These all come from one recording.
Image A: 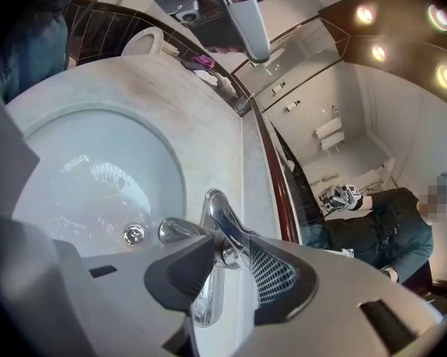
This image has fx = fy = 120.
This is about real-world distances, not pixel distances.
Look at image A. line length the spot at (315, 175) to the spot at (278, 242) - 1.853 metres
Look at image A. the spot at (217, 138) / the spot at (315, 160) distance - 1.773 metres
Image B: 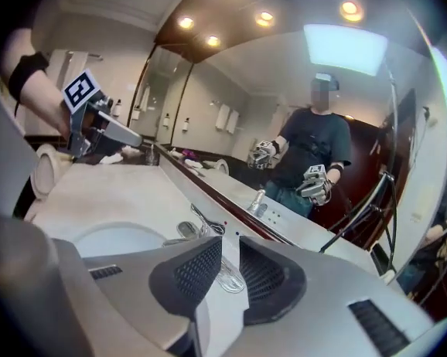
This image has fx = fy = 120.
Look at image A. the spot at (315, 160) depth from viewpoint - 1.449 metres
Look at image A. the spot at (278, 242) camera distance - 0.081 metres
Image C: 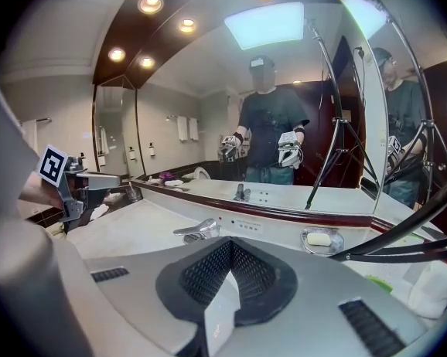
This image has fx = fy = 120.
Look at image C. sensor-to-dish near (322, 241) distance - 0.196 metres
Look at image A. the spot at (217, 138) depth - 0.388 metres
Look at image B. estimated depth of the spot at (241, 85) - 1.585 metres
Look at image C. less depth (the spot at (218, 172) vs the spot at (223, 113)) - The spot at (223, 113)
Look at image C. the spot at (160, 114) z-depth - 1.368 metres
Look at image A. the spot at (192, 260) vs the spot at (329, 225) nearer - The spot at (192, 260)
